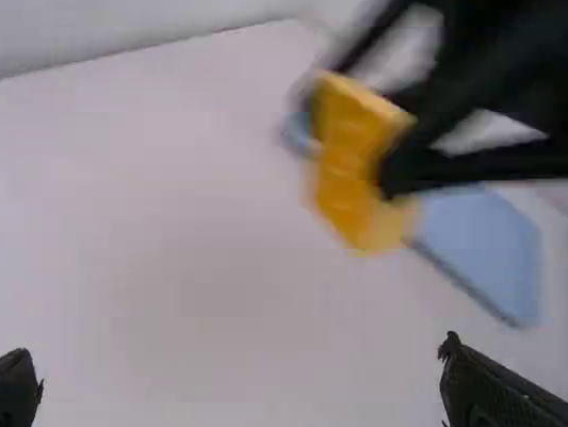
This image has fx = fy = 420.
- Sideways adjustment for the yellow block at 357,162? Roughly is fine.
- Right 0.03 m.
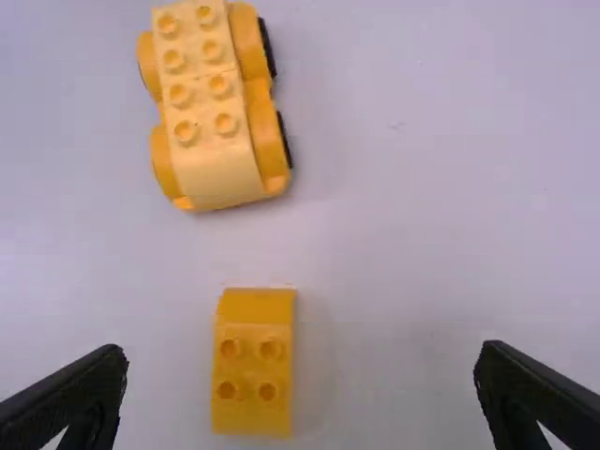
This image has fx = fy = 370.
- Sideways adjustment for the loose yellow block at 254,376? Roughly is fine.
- Left 0.02 m.
